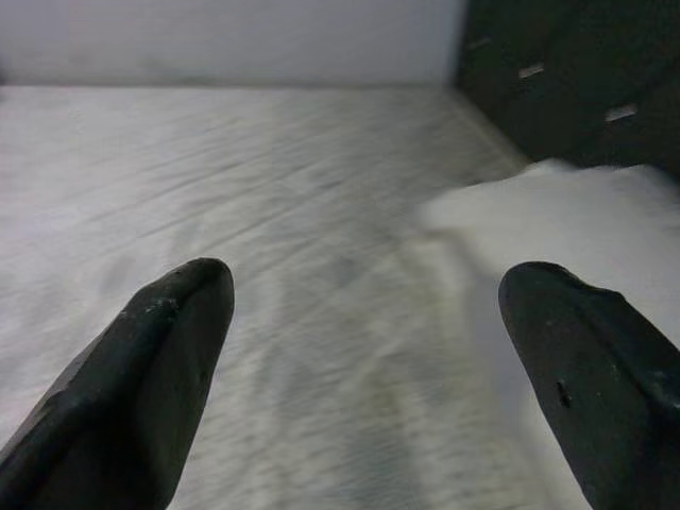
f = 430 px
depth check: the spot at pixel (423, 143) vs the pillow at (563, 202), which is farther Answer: the spot at pixel (423, 143)
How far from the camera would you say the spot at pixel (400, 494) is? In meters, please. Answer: around 0.378 m
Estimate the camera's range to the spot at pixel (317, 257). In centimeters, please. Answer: around 62.6 cm
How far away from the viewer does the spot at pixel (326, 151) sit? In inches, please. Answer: around 35.6 in
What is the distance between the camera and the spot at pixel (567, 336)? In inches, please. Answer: around 3.0 in
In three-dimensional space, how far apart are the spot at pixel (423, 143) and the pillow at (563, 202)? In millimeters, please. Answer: around 533 mm
